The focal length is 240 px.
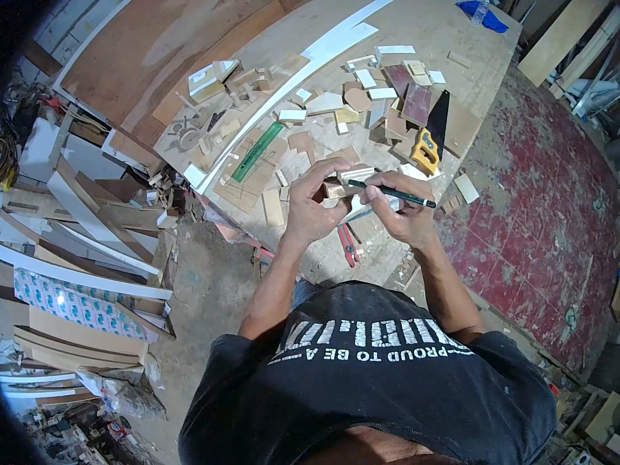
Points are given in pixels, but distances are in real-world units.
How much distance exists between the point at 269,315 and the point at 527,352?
2030mm

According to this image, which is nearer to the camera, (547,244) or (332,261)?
(332,261)

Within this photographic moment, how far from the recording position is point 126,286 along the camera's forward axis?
4.305 feet

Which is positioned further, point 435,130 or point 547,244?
point 547,244

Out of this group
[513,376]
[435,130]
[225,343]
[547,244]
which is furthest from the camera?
[547,244]

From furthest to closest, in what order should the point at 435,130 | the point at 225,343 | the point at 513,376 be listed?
the point at 435,130 > the point at 225,343 > the point at 513,376

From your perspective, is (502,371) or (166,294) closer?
(502,371)

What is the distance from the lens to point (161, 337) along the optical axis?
5.037 feet

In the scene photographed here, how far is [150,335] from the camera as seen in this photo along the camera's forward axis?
1.50 meters

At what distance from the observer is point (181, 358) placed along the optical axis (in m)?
1.50

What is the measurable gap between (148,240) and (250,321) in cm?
171.0

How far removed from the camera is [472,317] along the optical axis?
0.32 meters

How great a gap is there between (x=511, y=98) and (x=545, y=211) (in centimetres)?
99.7

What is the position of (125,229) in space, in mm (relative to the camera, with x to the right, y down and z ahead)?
(-1433, -38, 1427)

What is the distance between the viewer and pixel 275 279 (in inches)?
14.48

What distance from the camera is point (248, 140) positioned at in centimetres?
81.9

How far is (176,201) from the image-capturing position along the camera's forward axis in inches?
64.02

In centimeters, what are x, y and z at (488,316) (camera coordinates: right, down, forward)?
(121.0, 58.1, 122.2)

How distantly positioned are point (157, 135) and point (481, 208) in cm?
211.9

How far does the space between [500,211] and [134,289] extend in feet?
8.60

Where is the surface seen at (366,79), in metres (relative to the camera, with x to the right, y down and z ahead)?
(0.202, -0.601, 0.776)

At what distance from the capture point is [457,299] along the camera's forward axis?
329 millimetres

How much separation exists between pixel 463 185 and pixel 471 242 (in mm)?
368
